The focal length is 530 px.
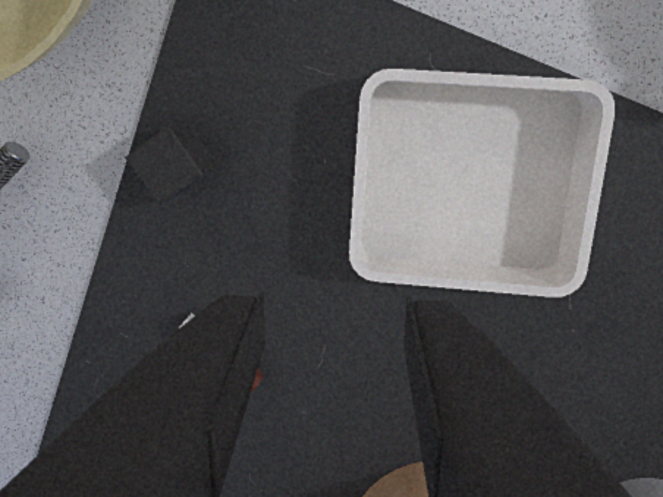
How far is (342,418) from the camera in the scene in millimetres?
270

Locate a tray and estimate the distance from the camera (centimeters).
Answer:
(478, 181), 22.7 centimeters

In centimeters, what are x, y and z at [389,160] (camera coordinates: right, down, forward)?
(2.5, -3.9, 22.8)

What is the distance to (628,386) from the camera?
0.822ft

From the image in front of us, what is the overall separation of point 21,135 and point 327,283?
0.529 ft

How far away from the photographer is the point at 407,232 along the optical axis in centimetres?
23.7

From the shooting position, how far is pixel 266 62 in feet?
0.735

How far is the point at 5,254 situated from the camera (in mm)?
266

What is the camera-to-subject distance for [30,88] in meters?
0.241

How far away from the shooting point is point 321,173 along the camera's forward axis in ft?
0.773

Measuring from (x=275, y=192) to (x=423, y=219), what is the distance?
0.068 metres

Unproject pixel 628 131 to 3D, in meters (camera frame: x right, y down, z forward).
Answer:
(0.125, -0.049, 0.218)

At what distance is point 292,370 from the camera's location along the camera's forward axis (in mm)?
265
